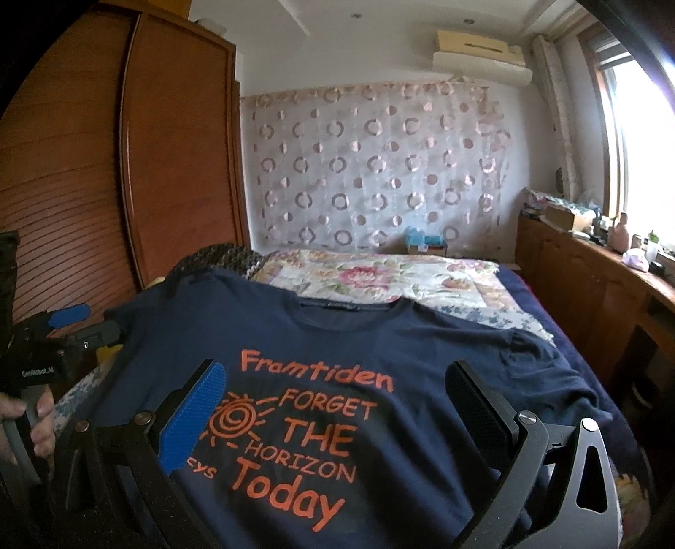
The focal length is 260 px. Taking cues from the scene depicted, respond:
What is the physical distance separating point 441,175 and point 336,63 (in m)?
1.271

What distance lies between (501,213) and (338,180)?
4.362ft

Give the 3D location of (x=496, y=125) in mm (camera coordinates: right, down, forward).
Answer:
(1239, -1289, 1510)

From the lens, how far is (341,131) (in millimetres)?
1863

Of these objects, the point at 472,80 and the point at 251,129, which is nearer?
the point at 472,80

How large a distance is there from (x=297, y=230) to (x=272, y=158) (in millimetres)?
675

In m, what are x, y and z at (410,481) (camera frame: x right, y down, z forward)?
(0.054, 0.135, 0.157)

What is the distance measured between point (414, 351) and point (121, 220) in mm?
971

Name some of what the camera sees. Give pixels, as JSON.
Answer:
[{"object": "bed", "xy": [522, 290]}, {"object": "window", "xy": [641, 139]}]

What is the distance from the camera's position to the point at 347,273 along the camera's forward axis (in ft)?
4.083

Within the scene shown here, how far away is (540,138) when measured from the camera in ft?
4.651

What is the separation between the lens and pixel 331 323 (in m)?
0.378

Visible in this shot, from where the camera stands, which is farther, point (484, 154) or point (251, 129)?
point (251, 129)

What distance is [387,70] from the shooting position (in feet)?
5.120

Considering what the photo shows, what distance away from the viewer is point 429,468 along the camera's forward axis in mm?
167

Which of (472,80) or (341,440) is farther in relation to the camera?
(472,80)

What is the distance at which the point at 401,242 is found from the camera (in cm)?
211.0

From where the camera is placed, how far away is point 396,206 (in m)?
2.019
